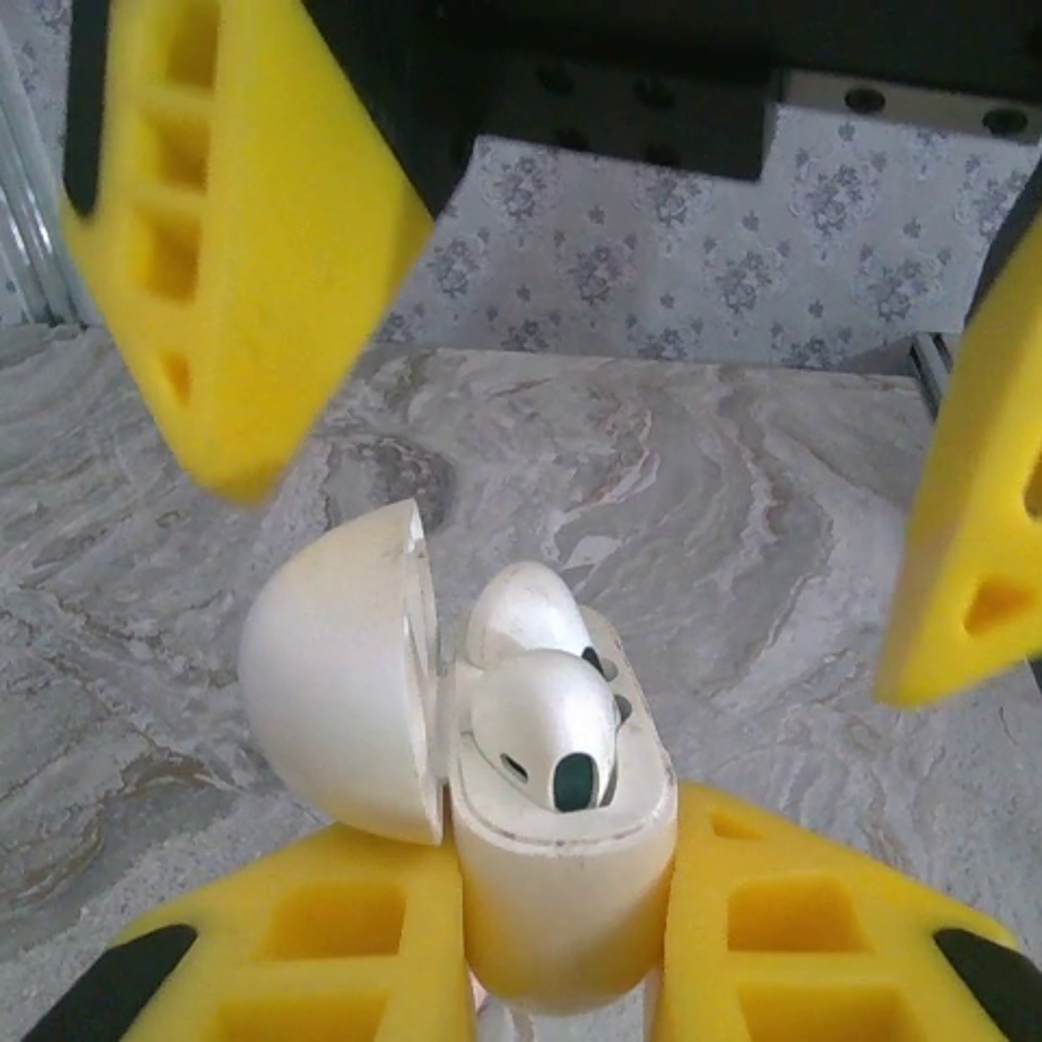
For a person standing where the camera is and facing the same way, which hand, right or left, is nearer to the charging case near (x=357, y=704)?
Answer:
left
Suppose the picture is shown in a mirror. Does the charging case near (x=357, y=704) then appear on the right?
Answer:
yes
